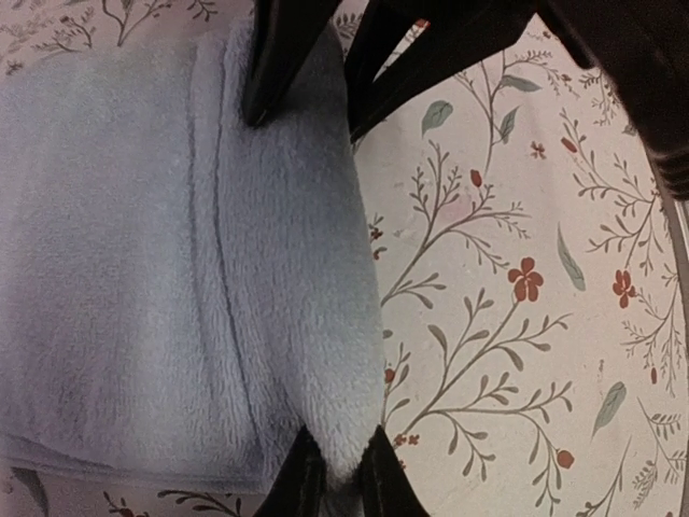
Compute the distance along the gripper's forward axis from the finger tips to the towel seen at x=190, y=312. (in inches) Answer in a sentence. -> Looking down the gripper's axis, the fingertips are behind the towel seen at x=190, y=312 by 1.2 in.
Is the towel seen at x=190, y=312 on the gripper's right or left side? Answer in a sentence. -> Compared with the jaws, the towel seen at x=190, y=312 is off to the left.
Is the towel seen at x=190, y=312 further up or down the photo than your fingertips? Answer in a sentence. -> In the photo, the towel seen at x=190, y=312 appears further up.
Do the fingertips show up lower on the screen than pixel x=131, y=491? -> No.
